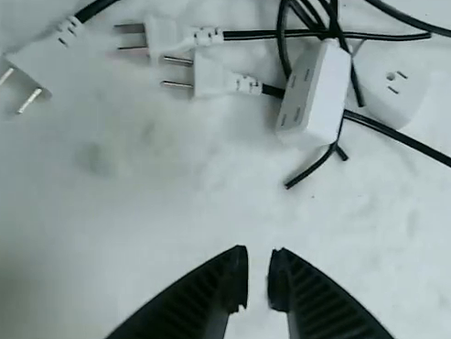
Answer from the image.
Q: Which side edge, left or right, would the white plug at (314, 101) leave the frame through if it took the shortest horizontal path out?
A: right
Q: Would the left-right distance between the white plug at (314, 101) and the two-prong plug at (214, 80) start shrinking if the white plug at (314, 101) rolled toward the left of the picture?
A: yes
